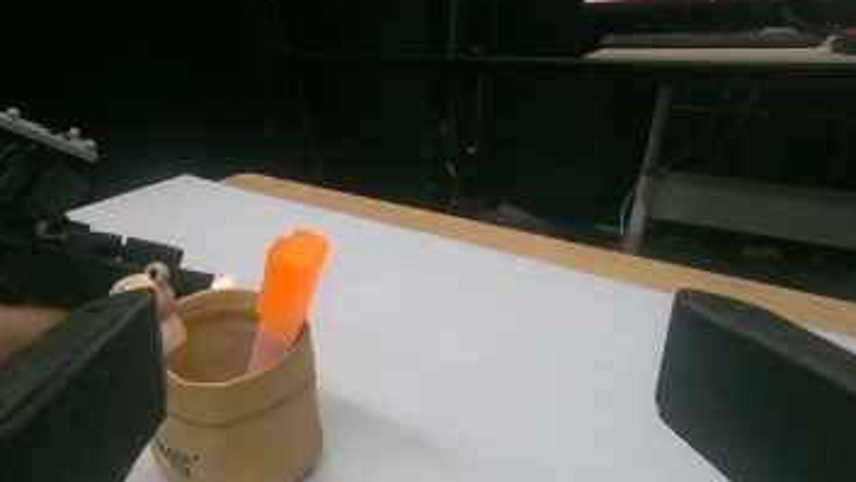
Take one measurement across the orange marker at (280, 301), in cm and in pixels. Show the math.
Physical span ≈ 1.9 cm
Endpoints: (258, 294), (307, 310)
Apparent span = √((307 − 258)² + (310 − 294)²) = 52 px
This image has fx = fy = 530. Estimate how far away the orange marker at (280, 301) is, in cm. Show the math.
Distance = focal length × physical span ÷ apparent span = 530 × 1.9 ÷ 52 = 19.4 cm
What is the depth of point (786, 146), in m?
1.606
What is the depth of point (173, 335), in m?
0.219
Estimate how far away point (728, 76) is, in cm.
92.4
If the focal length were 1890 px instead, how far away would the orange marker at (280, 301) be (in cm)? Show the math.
Distance = focal length × physical span ÷ apparent span = 1890 × 1.9 ÷ 52 = 69.1 cm
